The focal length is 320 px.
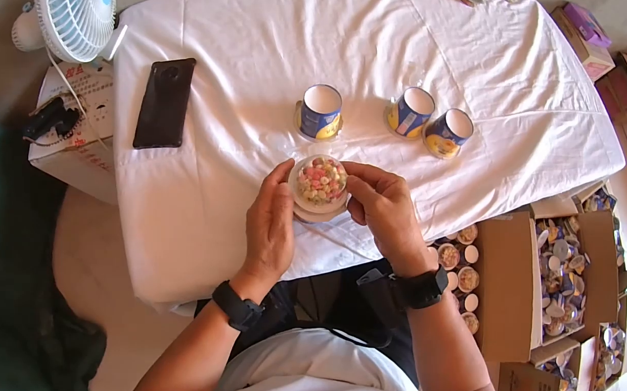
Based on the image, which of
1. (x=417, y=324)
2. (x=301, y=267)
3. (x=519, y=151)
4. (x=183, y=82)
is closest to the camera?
(x=417, y=324)

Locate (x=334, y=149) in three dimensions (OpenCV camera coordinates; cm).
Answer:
(2.8, -6.4, 42.9)

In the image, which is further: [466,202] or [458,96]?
[458,96]

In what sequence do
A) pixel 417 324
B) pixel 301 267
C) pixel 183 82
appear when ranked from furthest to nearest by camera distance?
pixel 183 82, pixel 301 267, pixel 417 324

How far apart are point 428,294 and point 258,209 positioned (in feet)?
0.659

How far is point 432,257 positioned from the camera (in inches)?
12.31

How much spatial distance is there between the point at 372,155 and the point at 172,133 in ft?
0.930

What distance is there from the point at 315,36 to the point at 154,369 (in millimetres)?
547

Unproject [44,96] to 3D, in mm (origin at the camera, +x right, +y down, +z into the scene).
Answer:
(-569, -244, 469)

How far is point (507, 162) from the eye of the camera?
1.557 feet

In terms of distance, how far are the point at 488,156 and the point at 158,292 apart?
21.48 inches

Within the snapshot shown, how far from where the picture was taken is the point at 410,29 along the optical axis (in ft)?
1.763

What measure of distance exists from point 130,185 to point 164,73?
0.188 m

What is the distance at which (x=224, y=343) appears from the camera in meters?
0.301

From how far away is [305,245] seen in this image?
1.279ft

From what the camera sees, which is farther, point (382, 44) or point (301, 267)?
point (382, 44)

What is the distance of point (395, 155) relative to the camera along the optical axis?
0.447m

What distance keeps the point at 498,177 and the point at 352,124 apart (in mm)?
261

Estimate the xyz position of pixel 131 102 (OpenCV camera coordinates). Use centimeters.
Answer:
(-28.2, -15.7, 42.3)

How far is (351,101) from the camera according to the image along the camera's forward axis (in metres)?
0.468

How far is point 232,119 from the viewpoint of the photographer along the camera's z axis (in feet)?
1.418

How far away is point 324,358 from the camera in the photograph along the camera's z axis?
1.168ft

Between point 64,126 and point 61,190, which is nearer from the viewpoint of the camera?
point 64,126
